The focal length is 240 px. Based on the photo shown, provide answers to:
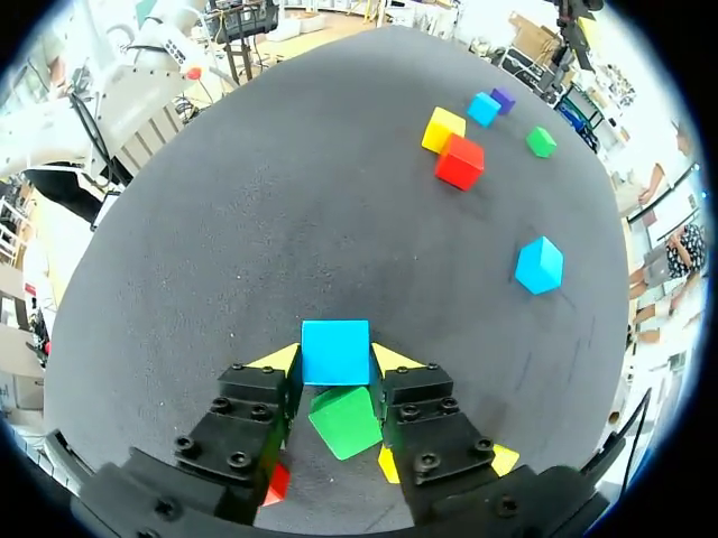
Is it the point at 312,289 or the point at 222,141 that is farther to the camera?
the point at 222,141

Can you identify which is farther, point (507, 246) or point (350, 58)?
point (350, 58)

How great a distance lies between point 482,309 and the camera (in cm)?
13.9

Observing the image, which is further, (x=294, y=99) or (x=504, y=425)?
(x=294, y=99)

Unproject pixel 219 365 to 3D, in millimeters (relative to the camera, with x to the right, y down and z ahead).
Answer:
(-73, 61, 116)

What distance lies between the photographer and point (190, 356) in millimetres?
115

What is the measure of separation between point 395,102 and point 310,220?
16.6 cm

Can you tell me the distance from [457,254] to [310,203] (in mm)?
106

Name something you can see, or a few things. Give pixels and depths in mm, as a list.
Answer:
- green cube (346, 421): 86 mm
- held blue cube (334, 353): 96 mm

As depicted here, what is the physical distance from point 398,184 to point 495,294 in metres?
0.107

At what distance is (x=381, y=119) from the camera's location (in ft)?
0.623

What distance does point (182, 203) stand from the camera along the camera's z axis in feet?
0.485

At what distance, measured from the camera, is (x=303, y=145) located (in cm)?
17.1

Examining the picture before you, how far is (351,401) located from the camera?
9.0 centimetres

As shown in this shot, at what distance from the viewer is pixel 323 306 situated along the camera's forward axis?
13.3 centimetres

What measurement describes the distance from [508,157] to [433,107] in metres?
0.100

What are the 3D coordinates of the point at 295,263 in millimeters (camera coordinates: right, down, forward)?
(-29, 1, 140)

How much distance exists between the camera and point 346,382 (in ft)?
0.298
